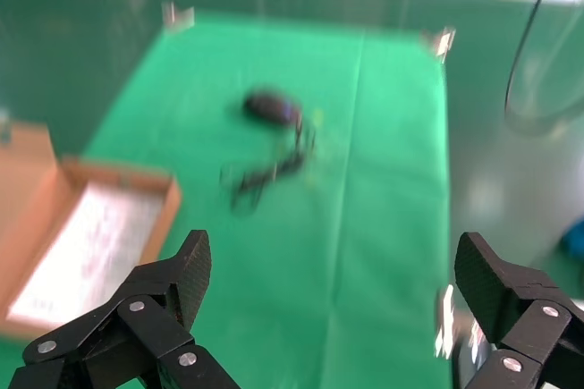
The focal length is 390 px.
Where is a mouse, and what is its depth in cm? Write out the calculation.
Pixel: (267, 105)
Edge pixels: (246, 98), (300, 116)
Apparent size = sqrt((300 - 246)^2 + (116 - 98)^2) = 57 px
True size: about 9.5 cm
Distance from the camera = focal length * true size / apparent size = 390 * 9.5 / 57 = 65.0 cm
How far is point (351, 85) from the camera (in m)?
0.689
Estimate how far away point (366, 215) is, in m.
0.548
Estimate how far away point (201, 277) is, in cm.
14.6
